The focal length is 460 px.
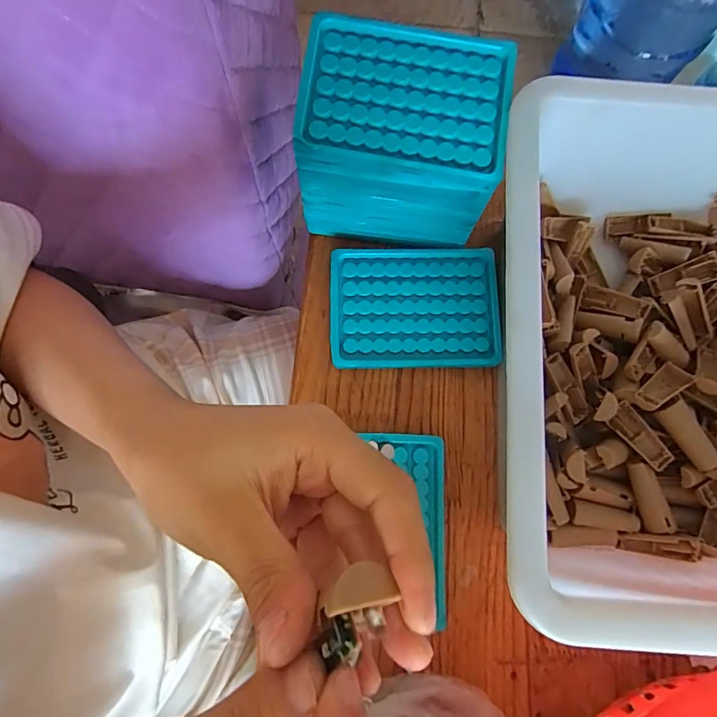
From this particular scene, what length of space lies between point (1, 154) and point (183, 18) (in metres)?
0.173

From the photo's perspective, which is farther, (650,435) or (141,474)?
(650,435)

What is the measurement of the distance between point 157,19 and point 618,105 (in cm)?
26.9

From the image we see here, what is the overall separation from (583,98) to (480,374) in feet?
0.648

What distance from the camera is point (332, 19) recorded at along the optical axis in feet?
0.958

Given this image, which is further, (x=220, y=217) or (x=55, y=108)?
(x=220, y=217)

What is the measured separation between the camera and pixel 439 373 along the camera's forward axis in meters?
0.368

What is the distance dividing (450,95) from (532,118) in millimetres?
53

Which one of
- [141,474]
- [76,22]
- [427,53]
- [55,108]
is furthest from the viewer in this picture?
[427,53]

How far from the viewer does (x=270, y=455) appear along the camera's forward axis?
0.484ft

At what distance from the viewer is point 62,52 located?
0.773 feet

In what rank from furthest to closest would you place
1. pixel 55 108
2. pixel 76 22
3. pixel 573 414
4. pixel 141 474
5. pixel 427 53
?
pixel 573 414 → pixel 427 53 → pixel 55 108 → pixel 76 22 → pixel 141 474

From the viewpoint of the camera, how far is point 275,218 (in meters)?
0.417

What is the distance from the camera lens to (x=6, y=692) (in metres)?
0.217

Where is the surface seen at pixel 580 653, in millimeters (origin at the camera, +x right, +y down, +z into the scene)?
(160, 213, 332)

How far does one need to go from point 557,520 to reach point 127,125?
0.364 m

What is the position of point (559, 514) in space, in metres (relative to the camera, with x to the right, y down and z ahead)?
(0.133, 0.104, 0.305)

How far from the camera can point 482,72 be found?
0.293 m

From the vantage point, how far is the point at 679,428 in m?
0.315

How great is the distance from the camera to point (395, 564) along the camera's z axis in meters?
0.125

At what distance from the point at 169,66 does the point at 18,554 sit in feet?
0.835

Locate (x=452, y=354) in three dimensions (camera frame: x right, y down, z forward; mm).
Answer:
(74, -3, 361)

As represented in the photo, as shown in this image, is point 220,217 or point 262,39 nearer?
point 262,39
